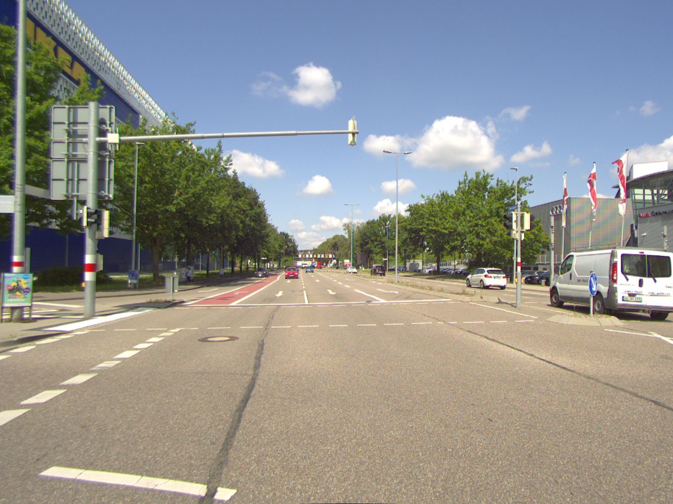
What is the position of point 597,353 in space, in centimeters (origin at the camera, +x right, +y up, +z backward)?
(467, -174, -724)

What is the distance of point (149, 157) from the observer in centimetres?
3130

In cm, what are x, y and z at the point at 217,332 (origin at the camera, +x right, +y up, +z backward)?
(-284, -184, -997)

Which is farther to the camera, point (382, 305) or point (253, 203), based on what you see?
point (253, 203)

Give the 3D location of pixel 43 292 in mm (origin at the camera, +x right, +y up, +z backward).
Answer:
(-16619, -2196, -24177)

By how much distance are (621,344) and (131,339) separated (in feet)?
33.3

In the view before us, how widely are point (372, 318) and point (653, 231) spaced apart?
4699 cm

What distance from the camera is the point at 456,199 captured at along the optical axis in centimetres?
4822

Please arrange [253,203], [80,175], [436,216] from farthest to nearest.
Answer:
[253,203] → [436,216] → [80,175]

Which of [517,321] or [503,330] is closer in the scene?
[503,330]

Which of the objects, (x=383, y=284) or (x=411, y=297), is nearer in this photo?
(x=411, y=297)

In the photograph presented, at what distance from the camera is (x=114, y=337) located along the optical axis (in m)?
9.39

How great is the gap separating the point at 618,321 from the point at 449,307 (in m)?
5.17

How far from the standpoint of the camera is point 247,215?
64.8m

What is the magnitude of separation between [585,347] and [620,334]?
1.86 meters

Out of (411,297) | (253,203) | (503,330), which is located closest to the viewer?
(503,330)

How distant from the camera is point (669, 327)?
9888 mm

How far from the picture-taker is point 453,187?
52.1m

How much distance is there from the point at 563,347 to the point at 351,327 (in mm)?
4864

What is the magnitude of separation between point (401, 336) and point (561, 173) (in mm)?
29236

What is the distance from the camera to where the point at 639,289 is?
10912 mm

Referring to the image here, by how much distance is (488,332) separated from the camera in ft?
30.8

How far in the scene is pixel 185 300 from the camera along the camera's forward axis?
20.2 metres
